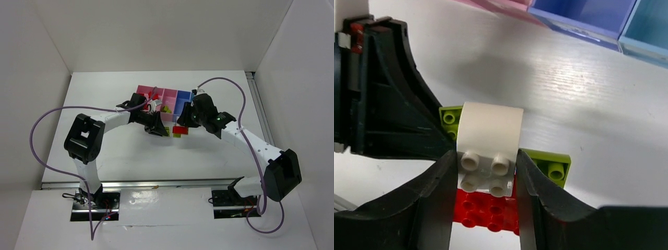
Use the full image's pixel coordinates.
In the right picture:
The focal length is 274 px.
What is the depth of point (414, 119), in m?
0.213
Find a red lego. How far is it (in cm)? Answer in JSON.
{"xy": [485, 210], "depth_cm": 16.0}
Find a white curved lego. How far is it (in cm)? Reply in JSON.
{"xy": [490, 139], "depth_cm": 13.6}
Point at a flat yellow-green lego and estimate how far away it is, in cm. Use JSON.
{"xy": [552, 165], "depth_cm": 16.6}
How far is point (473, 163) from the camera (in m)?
0.140
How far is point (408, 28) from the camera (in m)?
0.370
